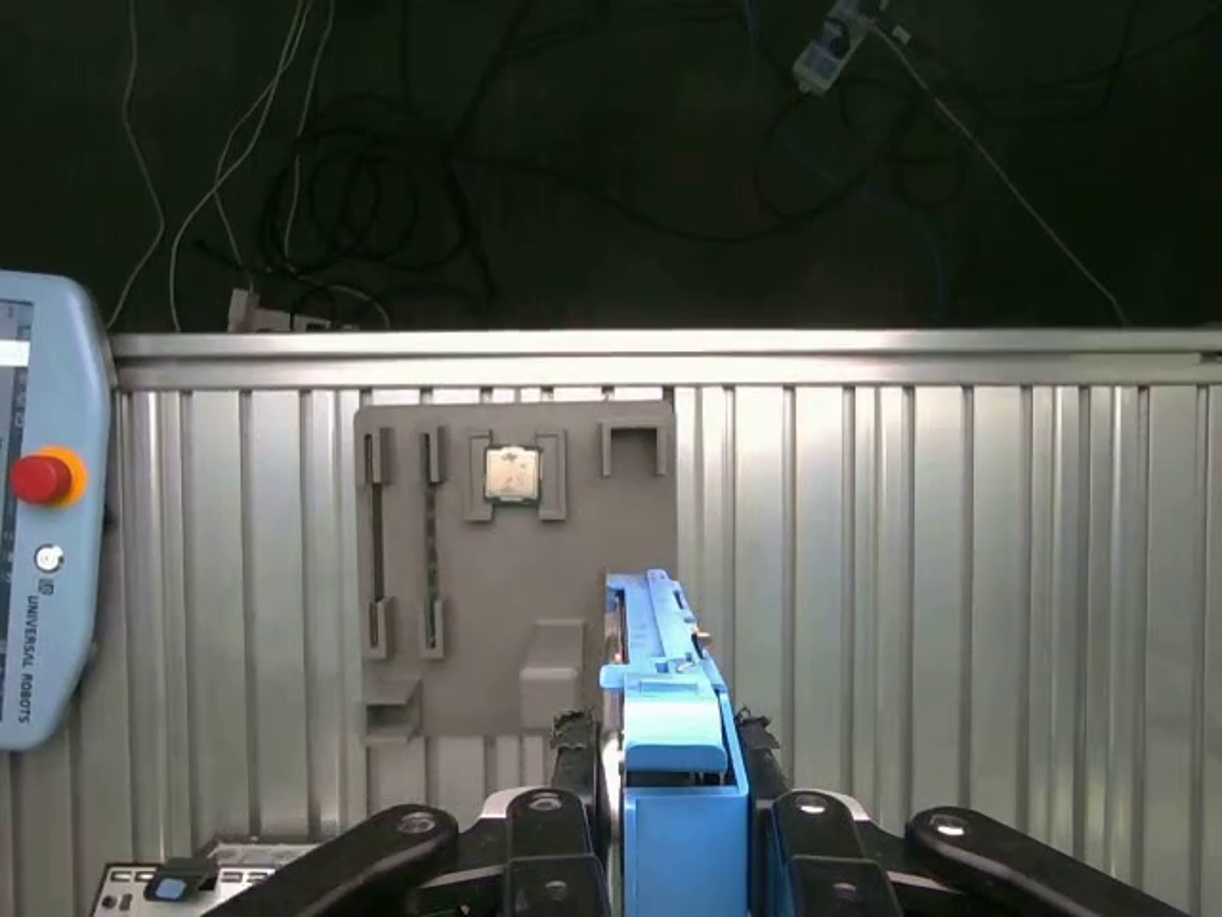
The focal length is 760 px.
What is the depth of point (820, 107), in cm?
129.3
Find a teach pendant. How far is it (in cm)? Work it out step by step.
Position in the image: (39, 543)
Edges: (56, 276), (56, 728)
Size in the image = 728 - 276 = 452 px
Physical size ≈ 28.0 cm
Distance from the camera = focal length × physical size / size in the image = 760 × 28.0 / 452 = 47.1 cm
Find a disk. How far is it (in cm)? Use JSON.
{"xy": [671, 658], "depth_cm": 16.4}
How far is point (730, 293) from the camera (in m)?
1.31
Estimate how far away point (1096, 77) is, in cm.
130.7
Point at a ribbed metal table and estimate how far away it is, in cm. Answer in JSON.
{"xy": [955, 574], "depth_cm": 50.0}
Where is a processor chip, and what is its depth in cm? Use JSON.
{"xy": [510, 472], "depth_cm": 47.5}
